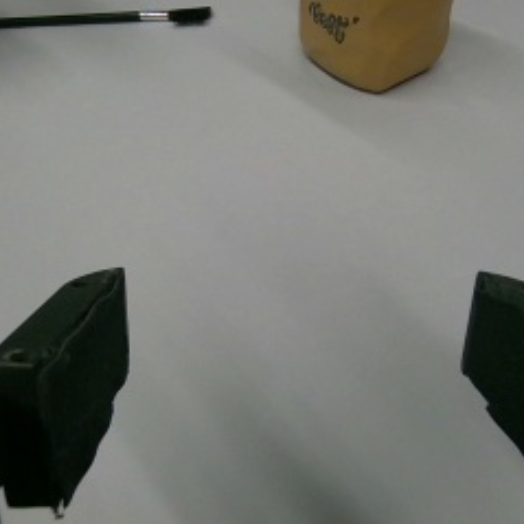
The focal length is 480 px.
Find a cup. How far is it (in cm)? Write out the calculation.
Pixel: (378, 42)
Opposite edges: (303, 46), (443, 46)
Apparent size = 443 − 303 = 140 px
Real size ≈ 7.6 cm
Distance from the camera = focal length × real size / apparent size = 480 × 7.6 / 140 = 26.1 cm
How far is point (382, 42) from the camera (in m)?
0.24
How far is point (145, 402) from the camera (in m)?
0.17
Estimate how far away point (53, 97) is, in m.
0.28
